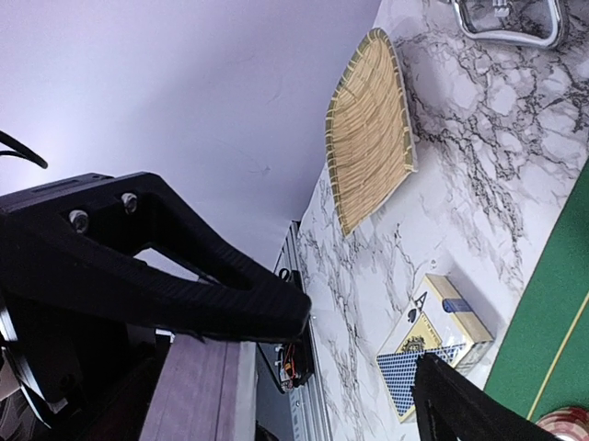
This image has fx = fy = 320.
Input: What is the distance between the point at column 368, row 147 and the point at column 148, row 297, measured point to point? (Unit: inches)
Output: ~12.5 in
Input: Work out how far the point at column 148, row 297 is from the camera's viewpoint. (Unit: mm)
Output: 61 mm from the camera.
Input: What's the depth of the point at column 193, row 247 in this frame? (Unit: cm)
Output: Roughly 9.4 cm from the viewpoint.
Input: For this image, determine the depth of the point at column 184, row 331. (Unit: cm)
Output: 6.4 cm, roughly.
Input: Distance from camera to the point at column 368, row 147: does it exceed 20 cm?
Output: Yes.
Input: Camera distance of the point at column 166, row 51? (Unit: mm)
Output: Roughly 406 mm from the viewpoint.
